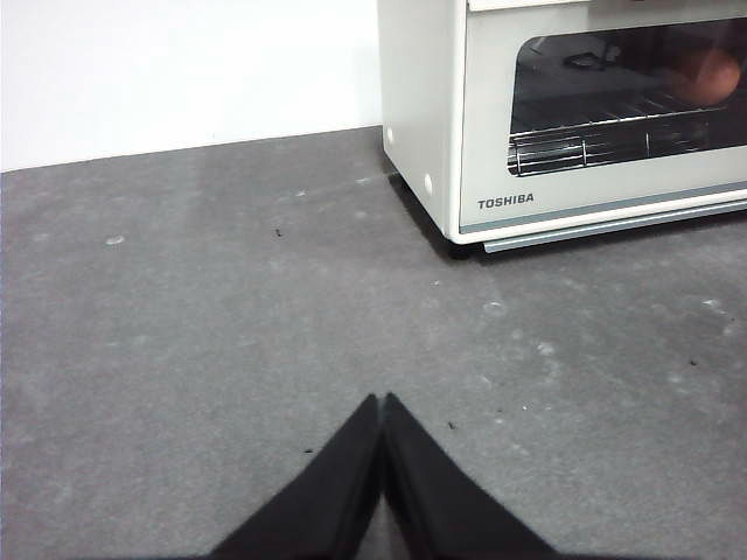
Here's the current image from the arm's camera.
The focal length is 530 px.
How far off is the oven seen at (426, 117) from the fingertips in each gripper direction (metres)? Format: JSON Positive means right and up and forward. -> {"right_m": 0.030, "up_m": 0.048, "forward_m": 0.290}
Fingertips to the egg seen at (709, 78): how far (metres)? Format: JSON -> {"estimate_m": 0.363}
